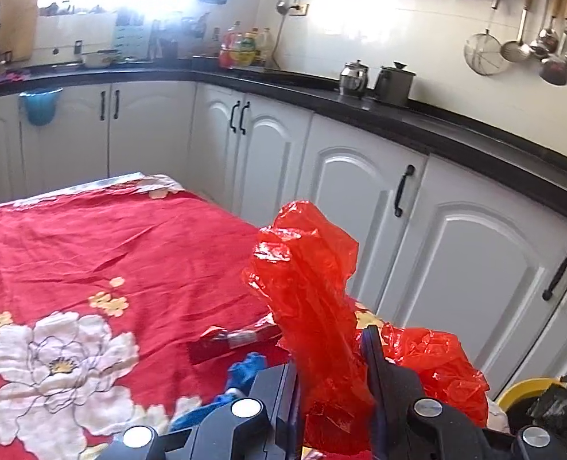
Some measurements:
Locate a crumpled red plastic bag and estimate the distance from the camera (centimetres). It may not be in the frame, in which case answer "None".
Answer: x=316, y=307, 8.9cm
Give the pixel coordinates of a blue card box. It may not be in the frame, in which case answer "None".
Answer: None
